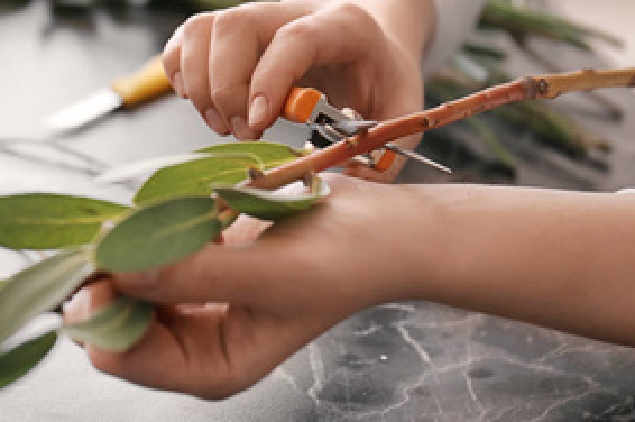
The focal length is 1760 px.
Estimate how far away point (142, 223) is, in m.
0.718
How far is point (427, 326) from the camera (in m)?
0.952
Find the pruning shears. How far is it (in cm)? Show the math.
Location: (342, 129)
Edge pixels: (286, 102), (449, 171)
Apparent size = sqrt((449 - 286)^2 + (171 - 102)^2) = 177 px
True size ≈ 8.9 cm
Depth = focal length * true size / apparent size = 1760 * 8.9 / 177 = 88.5 cm
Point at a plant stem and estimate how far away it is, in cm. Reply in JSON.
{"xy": [483, 104], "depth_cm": 86.1}
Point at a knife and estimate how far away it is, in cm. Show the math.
Location: (115, 97)
Edge pixels: (50, 126), (164, 72)
Apparent size = sqrt((164 - 50)^2 + (126 - 72)^2) = 126 px
True size ≈ 8.9 cm
Depth = focal length * true size / apparent size = 1760 * 8.9 / 126 = 124.3 cm
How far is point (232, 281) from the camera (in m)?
0.733
